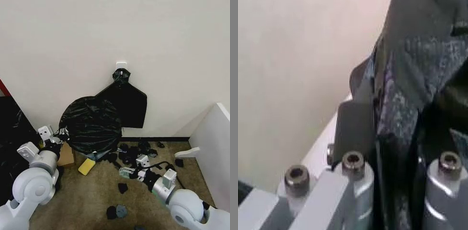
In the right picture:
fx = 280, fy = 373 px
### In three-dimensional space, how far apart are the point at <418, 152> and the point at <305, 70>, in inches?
Best guess: 11.7 inches.

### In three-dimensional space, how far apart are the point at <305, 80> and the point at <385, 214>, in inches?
Best guess: 11.9 inches.

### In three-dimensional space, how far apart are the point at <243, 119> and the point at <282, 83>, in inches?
Best guess: 3.5 inches.

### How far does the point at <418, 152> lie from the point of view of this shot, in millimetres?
The point at <418, 152> sits about 96 millimetres away.

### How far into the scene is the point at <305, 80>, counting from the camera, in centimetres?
Estimated at 38.5 centimetres.

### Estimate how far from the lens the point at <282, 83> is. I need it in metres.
It's 0.391 metres away.

